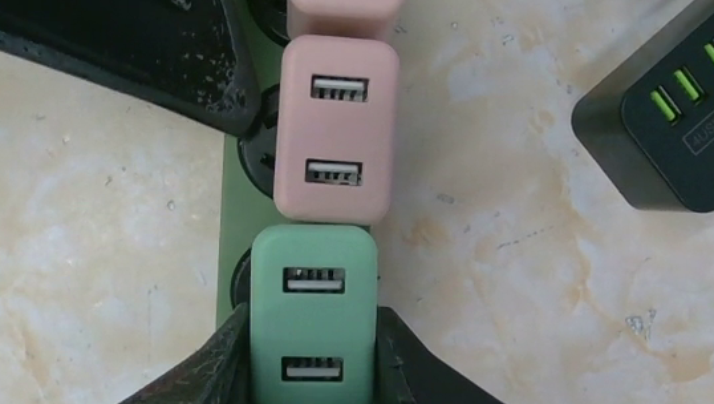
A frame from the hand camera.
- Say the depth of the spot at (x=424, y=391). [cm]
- About 8.9 cm
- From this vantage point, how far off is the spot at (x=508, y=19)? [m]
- About 0.205 m
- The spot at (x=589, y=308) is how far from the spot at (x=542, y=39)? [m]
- About 0.098 m
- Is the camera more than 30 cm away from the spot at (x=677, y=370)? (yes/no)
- No
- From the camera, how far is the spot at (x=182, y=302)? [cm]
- About 19.9 cm
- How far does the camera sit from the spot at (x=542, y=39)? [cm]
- About 20.6 cm
